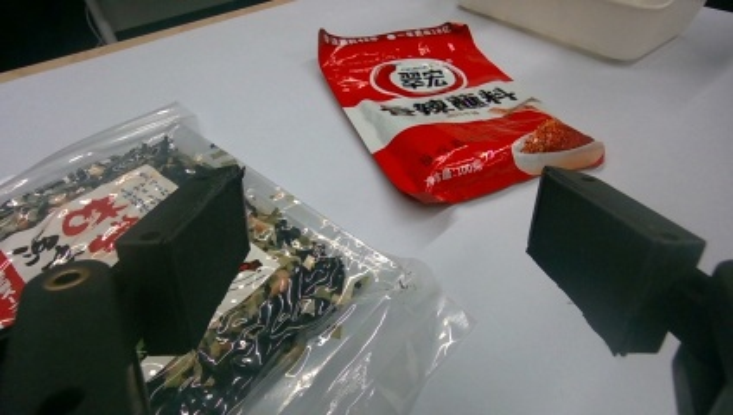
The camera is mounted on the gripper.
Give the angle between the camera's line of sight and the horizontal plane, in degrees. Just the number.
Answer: 47
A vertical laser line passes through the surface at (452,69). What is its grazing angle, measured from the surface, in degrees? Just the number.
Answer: 85
